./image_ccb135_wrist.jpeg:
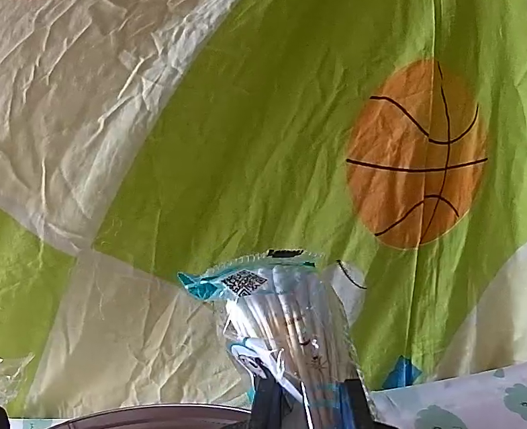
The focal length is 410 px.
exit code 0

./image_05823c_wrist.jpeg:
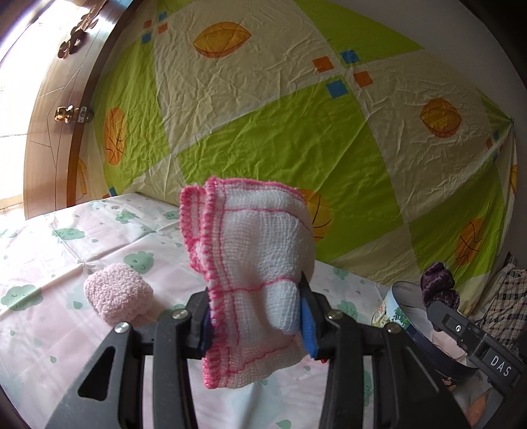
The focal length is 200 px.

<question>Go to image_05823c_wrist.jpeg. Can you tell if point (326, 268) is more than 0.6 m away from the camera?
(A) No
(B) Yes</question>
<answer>A</answer>
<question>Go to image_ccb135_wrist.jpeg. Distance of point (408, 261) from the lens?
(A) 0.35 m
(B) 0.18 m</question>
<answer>A</answer>
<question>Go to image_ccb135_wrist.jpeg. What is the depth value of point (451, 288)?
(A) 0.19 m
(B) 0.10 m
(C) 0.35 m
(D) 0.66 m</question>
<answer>C</answer>
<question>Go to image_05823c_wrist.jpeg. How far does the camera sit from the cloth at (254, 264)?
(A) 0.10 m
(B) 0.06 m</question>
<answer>A</answer>
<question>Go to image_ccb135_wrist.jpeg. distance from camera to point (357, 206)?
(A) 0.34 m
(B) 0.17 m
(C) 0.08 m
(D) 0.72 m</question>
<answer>A</answer>
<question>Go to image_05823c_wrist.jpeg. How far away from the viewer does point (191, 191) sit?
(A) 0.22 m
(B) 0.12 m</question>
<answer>B</answer>
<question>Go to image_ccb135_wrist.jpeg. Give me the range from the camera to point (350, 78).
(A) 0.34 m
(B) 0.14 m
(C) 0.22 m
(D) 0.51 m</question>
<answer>A</answer>
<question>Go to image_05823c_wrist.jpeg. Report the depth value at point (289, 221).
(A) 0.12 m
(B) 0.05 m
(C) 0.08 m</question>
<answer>A</answer>
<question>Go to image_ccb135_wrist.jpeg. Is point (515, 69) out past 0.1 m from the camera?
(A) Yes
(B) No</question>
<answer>A</answer>
